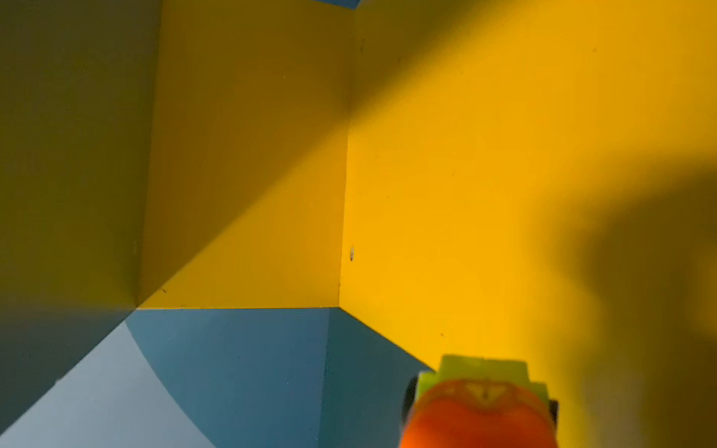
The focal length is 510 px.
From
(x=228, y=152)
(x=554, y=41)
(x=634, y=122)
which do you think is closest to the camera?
(x=634, y=122)

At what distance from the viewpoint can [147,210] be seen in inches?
13.21

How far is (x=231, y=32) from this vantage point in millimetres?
351

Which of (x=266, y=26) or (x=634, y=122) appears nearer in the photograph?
(x=634, y=122)

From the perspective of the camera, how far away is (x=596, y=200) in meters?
0.106

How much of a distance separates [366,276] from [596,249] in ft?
0.656

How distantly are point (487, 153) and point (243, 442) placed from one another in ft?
1.401

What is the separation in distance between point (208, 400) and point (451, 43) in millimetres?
403

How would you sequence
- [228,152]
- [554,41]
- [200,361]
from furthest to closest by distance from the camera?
1. [200,361]
2. [228,152]
3. [554,41]

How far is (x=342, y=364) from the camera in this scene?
1.302 feet

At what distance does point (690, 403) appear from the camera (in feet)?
0.273

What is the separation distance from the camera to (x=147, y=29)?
297 millimetres

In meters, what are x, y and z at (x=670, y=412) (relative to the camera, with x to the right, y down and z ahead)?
(0.059, 0.033, 0.087)

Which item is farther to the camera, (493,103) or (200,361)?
(200,361)

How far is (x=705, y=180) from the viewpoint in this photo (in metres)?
0.078

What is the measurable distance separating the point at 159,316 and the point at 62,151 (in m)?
0.330

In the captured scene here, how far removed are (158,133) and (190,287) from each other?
9.0 centimetres

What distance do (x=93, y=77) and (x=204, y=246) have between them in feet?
0.519

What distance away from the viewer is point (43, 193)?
6.17 inches

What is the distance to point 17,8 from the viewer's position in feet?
0.431

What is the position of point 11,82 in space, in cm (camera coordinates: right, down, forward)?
(-7.6, -3.0, 13.2)

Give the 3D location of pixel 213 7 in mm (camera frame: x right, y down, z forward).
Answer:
(-89, -131, 349)
